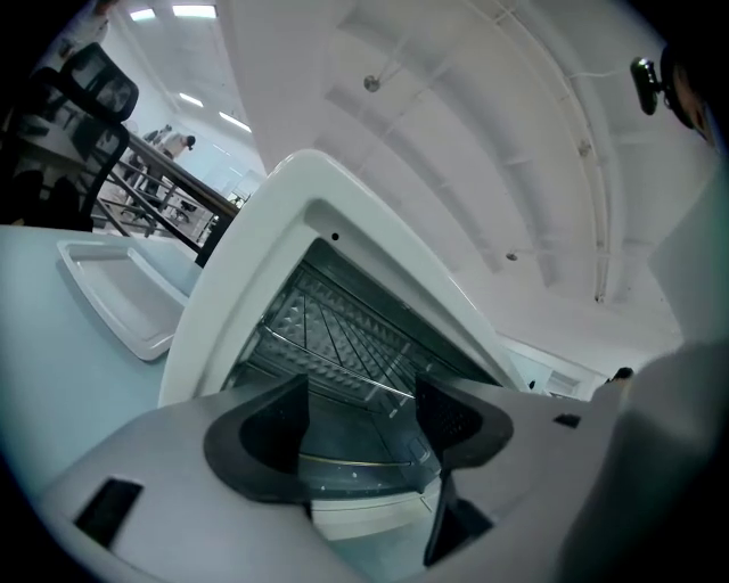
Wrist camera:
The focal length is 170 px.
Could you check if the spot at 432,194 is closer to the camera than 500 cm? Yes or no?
Yes.
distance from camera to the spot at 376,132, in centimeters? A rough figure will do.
Approximately 243 cm.
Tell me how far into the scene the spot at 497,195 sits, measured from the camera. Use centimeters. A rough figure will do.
Approximately 223 cm.
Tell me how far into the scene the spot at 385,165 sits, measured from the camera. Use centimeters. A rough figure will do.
Approximately 307 cm.
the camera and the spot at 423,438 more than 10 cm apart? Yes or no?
Yes.
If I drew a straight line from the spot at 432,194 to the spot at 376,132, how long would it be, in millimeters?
Approximately 1607 mm.
